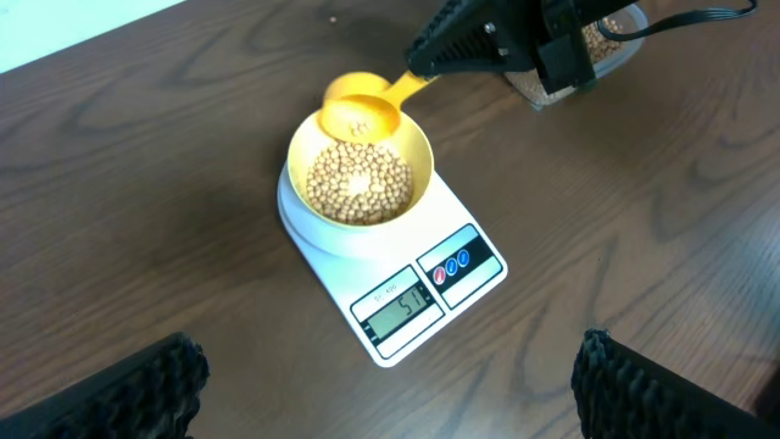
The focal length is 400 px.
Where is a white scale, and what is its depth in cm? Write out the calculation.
Pixel: (405, 273)
Opposite edges: (320, 280), (448, 186)
Apparent size = √((448 − 320)² + (280 − 186)²) = 159 px
Real size ≈ 15.2 cm
Distance = focal length × real size / apparent size = 400 × 15.2 / 159 = 38.2 cm
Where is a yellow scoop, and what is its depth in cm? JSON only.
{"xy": [361, 107], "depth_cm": 31.8}
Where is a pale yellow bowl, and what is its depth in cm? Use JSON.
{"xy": [310, 140], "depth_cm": 33.8}
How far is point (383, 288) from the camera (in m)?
0.35
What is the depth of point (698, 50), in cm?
54.9
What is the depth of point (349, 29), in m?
0.49
